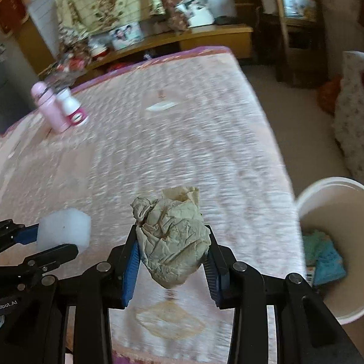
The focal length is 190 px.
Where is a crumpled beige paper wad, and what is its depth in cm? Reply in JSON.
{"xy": [172, 238], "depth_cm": 9.2}
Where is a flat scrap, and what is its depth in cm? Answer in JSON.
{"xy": [161, 107], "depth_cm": 38.1}
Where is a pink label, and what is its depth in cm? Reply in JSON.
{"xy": [77, 117], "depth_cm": 43.3}
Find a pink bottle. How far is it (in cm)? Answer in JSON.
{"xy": [47, 108], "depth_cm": 40.5}
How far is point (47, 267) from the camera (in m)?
0.126
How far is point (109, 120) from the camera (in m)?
0.414
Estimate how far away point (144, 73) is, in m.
0.550
